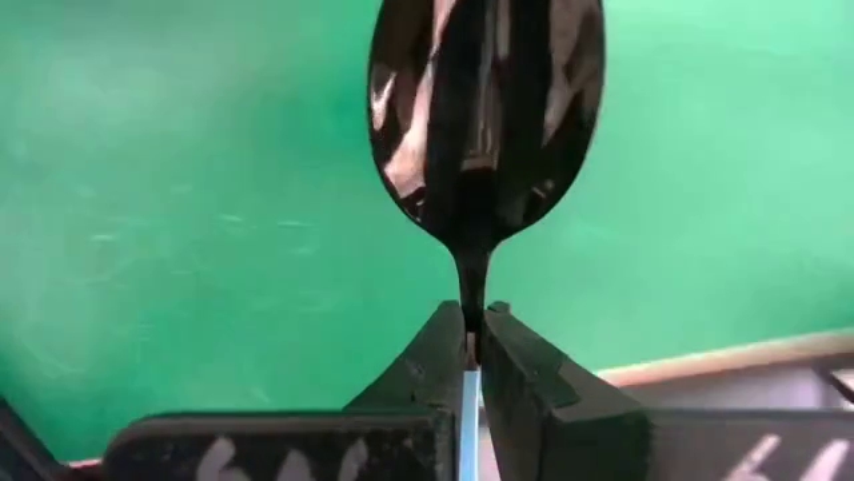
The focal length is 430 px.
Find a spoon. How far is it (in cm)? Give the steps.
Position in the image: (487, 66)
Opposite edges: (383, 181), (573, 181)
Apparent size = 573 - 383 = 190 px
Physical size ≈ 4.0 cm
Distance from the camera = focal length × physical size / apparent size = 430 × 4.0 / 190 = 9.1 cm
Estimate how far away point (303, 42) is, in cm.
13.9
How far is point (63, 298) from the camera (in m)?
0.179
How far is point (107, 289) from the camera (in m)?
0.180
